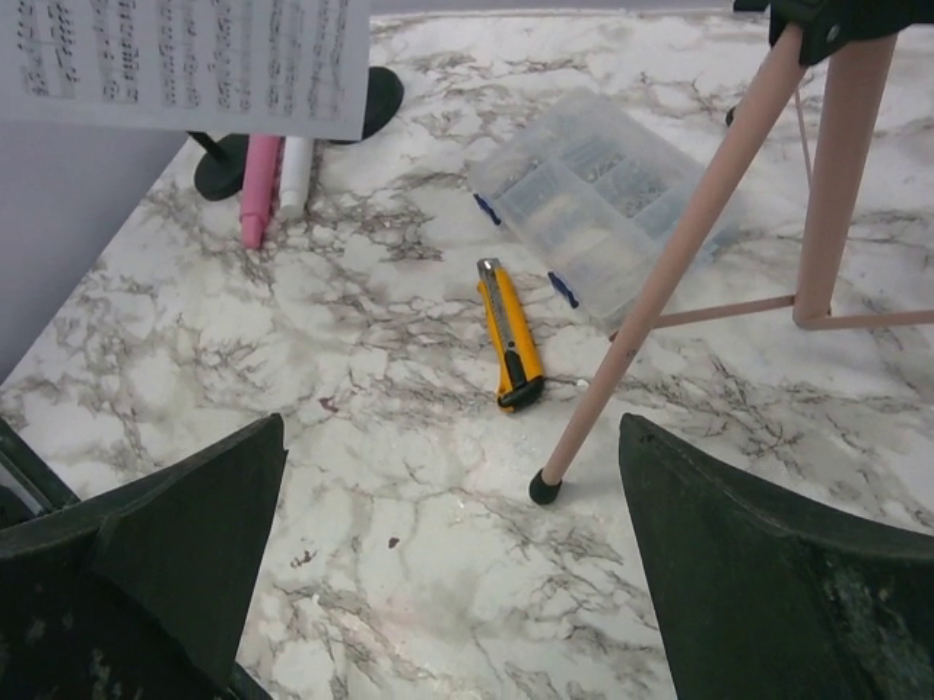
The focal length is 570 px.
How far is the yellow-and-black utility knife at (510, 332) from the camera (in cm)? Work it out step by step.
Actual span ≈ 3.3 cm
Edge pixels: (490, 336), (530, 329)
Span in pixels = √((530 - 490)² + (336 - 329)²) = 41 px
Depth = focal length · actual span / span in pixels = 570 · 3.3 / 41 = 45.9 cm
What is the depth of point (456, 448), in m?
0.45
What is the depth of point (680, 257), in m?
0.23
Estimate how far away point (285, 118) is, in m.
0.37
